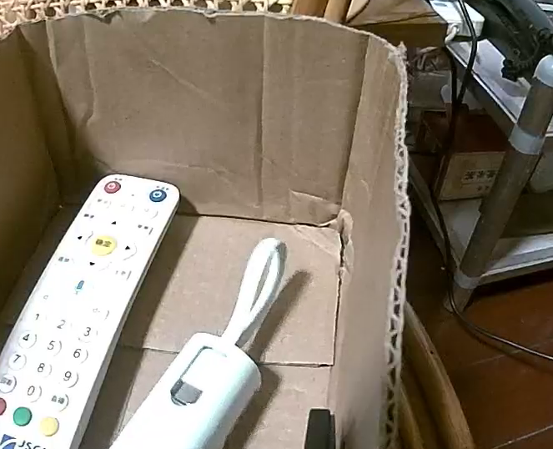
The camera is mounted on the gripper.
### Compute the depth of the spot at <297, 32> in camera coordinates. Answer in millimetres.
185

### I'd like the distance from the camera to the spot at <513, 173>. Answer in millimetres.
532

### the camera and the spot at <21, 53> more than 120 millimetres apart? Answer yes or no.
yes

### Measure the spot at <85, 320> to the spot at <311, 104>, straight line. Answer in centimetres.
12.2

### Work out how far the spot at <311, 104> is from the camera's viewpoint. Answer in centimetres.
20.4

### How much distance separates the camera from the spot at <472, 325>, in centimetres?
72.8

